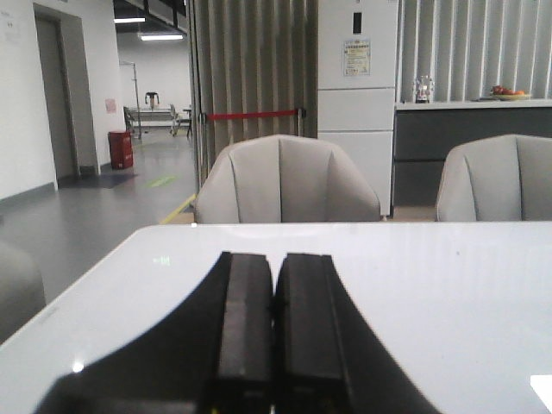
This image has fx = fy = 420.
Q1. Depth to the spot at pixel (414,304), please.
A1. 22.4 inches

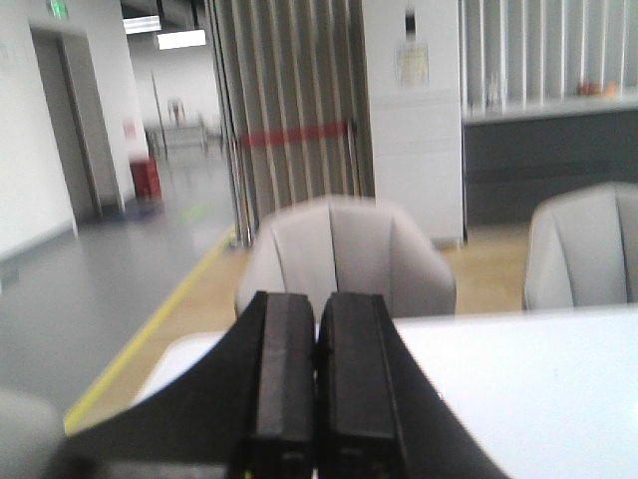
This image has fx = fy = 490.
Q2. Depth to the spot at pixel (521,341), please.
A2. 32.0 inches

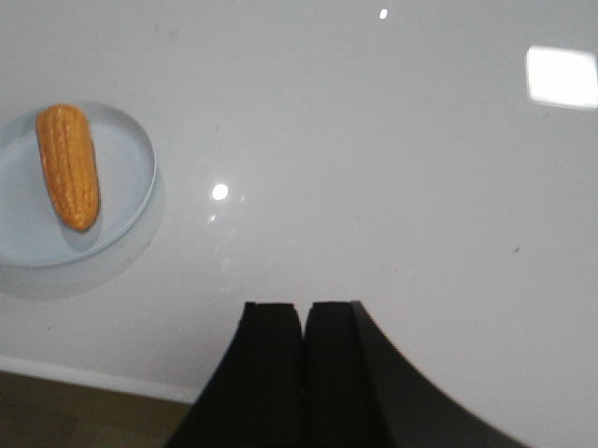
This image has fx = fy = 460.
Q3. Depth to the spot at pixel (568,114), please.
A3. 20.4 inches

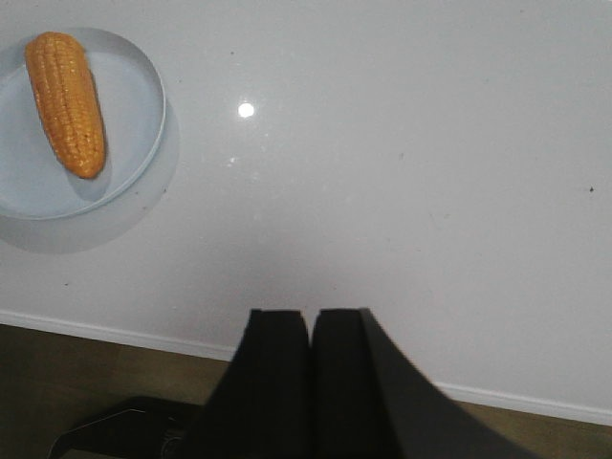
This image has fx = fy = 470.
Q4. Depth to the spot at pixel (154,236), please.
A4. 15.0 inches

